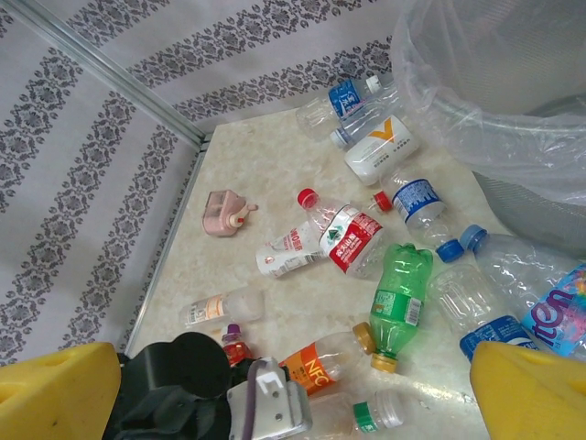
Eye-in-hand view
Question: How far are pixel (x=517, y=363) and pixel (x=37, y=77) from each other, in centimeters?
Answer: 90.6 centimeters

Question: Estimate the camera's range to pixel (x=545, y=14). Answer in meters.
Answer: 0.370 meters

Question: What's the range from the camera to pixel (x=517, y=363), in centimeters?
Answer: 7.7 centimeters

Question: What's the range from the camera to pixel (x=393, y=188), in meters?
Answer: 0.520 meters

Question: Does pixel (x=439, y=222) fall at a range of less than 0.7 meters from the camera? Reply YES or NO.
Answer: YES

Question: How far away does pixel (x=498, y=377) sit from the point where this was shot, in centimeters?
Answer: 8.3 centimeters

